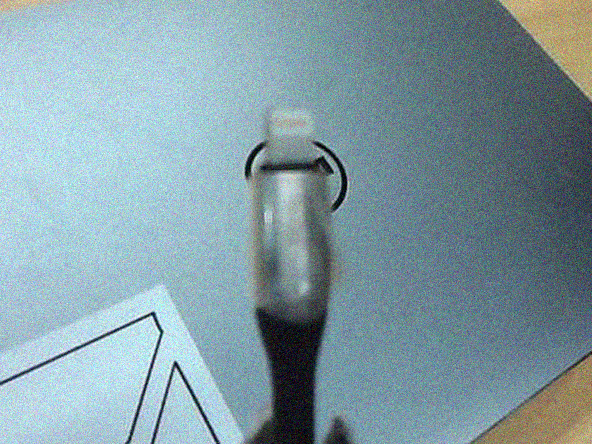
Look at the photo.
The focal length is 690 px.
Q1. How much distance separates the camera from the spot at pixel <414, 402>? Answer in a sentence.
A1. The image puts the spot at pixel <414, 402> at a depth of 232 mm.

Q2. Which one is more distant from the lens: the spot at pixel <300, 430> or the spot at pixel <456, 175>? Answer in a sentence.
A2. For the spot at pixel <300, 430> versus the spot at pixel <456, 175>, the deeper object is the spot at pixel <456, 175>.

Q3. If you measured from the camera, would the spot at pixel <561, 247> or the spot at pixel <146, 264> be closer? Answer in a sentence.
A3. Comparing how far the spot at pixel <561, 247> and the spot at pixel <146, 264> are from the camera, the nearer is the spot at pixel <146, 264>.

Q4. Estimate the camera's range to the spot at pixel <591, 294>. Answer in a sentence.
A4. The spot at pixel <591, 294> lies at roughly 268 mm from the camera.

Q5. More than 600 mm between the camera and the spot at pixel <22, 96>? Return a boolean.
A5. false

